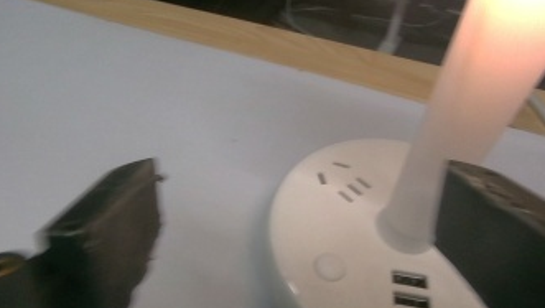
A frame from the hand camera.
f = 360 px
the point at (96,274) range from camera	0.064 m
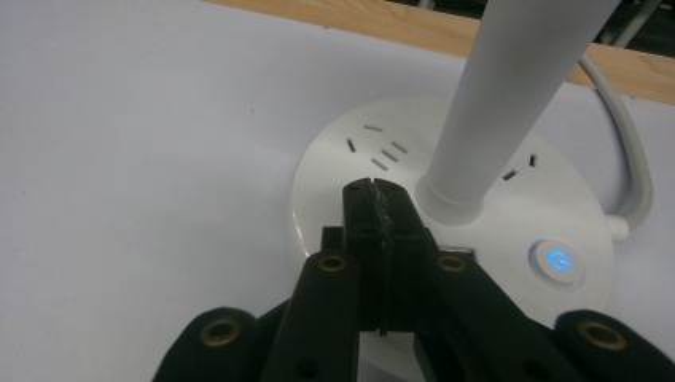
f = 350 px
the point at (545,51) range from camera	0.070 m
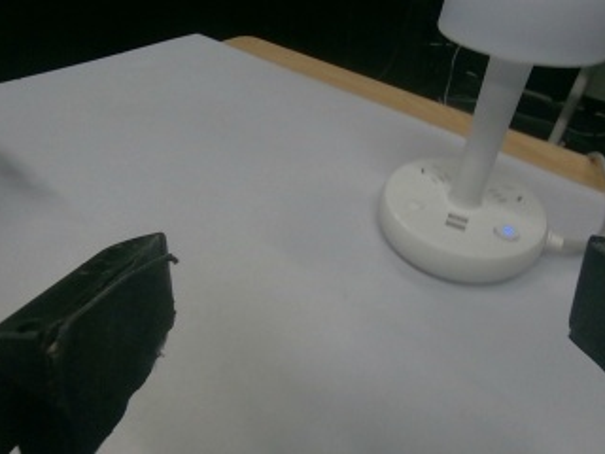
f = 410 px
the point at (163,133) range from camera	0.406 m
